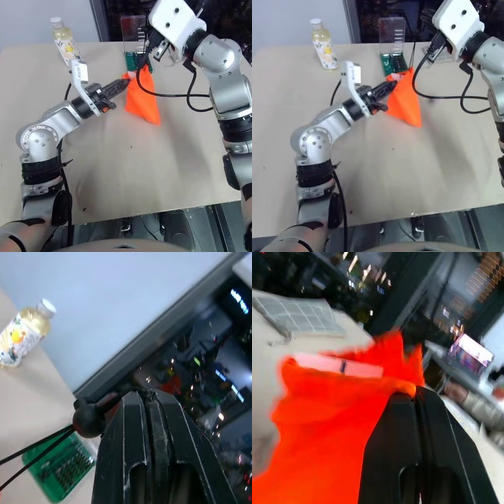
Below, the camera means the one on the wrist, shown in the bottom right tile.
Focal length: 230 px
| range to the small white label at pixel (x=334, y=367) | 122 millimetres |
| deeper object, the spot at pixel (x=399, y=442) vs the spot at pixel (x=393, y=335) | the spot at pixel (x=393, y=335) |
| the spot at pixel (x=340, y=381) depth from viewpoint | 110 millimetres |
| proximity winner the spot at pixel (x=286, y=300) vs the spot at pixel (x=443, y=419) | the spot at pixel (x=443, y=419) |
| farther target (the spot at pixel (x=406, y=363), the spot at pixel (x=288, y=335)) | the spot at pixel (x=288, y=335) |
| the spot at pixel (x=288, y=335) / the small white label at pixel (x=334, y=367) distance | 377 millimetres |
